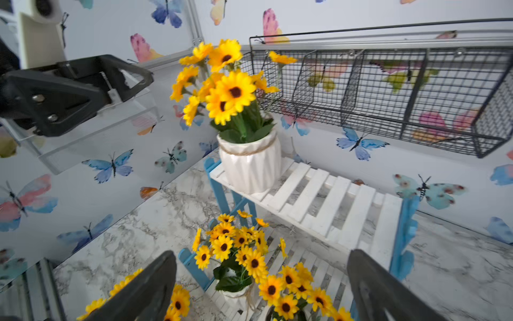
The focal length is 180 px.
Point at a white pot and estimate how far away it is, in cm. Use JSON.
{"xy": [253, 171], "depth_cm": 23.9}
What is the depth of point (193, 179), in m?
0.735
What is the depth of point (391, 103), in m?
0.441
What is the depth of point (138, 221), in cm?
60.4
